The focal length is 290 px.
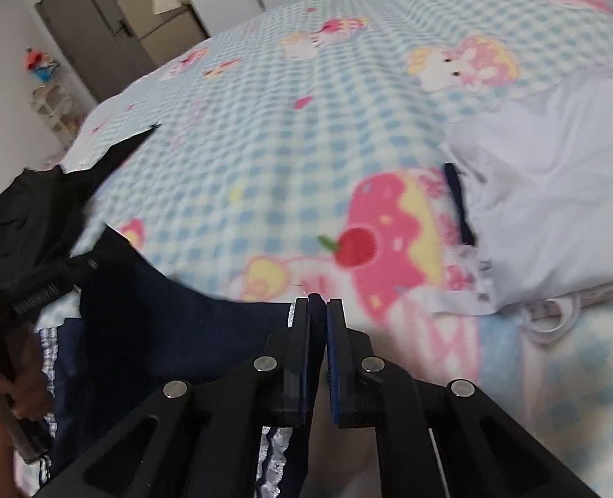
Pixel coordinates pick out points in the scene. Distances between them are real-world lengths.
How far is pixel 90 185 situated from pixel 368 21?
697mm

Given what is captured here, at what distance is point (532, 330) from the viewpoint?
11.6cm

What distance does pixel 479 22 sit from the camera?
275mm

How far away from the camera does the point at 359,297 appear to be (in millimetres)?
180

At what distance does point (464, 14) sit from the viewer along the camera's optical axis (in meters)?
0.30

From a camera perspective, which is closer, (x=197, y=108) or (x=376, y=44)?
(x=376, y=44)

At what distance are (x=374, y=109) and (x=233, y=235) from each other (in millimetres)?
204

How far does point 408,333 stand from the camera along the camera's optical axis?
0.501 feet

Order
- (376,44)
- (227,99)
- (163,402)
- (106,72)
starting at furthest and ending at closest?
(106,72)
(227,99)
(376,44)
(163,402)

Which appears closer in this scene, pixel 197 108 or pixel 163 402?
pixel 163 402

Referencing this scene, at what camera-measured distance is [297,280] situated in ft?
0.69

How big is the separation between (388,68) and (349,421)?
0.41 m

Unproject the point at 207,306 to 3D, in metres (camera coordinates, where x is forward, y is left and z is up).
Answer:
(0.213, 0.076, -0.045)

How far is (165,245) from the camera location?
11.43 inches

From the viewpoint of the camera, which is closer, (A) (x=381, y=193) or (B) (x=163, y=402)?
(B) (x=163, y=402)

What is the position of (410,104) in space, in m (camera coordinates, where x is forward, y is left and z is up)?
(0.275, -0.113, 0.156)

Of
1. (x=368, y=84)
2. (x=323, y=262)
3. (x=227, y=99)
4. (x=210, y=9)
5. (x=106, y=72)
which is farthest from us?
(x=106, y=72)

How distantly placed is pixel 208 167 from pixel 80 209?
0.32 metres

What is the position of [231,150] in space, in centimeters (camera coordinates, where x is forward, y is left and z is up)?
(34.8, 9.6, 12.4)

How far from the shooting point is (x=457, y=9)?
1.033 feet

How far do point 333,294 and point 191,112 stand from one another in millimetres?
520

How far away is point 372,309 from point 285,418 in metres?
0.12

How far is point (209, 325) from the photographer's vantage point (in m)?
0.20
